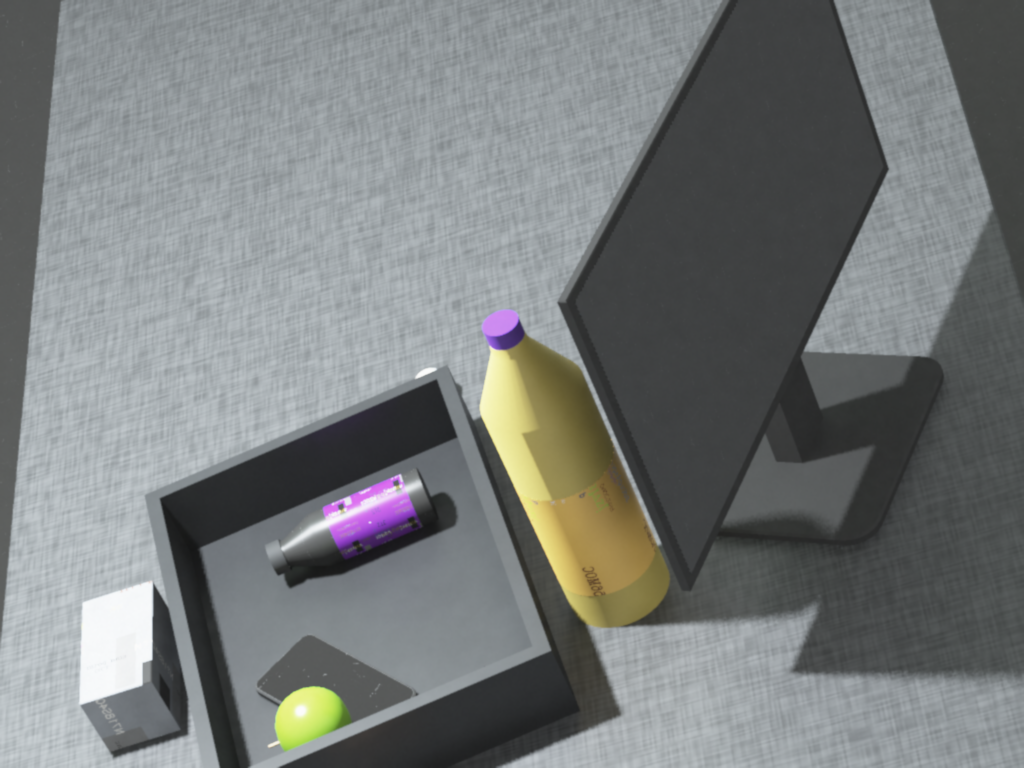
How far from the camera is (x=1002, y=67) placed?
4217mm

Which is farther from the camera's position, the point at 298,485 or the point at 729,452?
the point at 298,485

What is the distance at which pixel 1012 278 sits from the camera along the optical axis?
271.9 cm

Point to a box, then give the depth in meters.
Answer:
(130, 667), 2.631 meters

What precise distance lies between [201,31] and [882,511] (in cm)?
126.0

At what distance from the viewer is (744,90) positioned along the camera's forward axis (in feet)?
8.096

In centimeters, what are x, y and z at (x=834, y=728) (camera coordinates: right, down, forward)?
(25.3, 27.0, 240.1)

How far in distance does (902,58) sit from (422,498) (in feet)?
2.292

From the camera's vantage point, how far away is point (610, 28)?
10.560 feet

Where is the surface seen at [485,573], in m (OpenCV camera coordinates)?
(-0.023, 0.165, 2.661)

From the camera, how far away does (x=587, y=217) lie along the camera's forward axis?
9.816 ft

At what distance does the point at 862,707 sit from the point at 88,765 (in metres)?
0.694

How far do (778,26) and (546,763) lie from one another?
0.632m

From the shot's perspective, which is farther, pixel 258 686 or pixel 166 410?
pixel 166 410

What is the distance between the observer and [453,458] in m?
2.789

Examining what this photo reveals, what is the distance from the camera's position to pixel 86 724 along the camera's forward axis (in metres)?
2.695

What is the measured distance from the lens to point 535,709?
2494 mm

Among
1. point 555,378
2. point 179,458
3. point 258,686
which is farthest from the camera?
point 179,458
